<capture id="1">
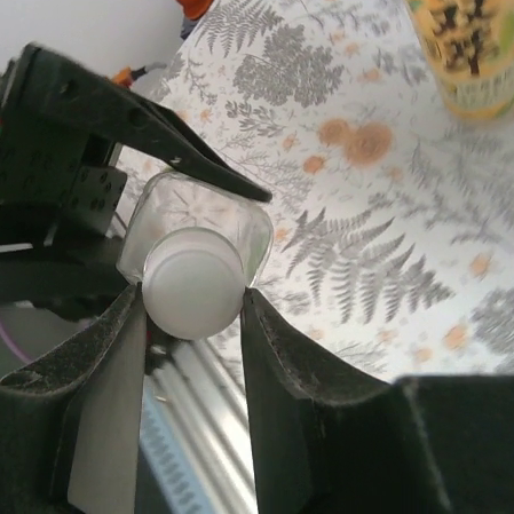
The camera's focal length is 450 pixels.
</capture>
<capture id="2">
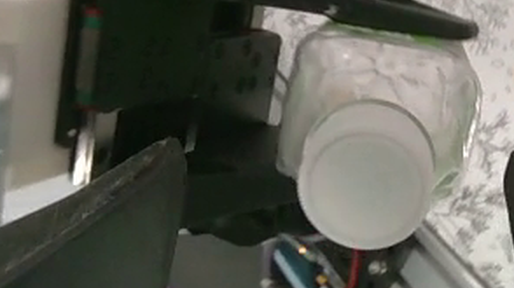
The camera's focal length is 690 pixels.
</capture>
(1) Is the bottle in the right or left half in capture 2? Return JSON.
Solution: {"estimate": "right"}
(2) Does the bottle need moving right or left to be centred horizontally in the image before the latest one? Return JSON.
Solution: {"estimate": "left"}
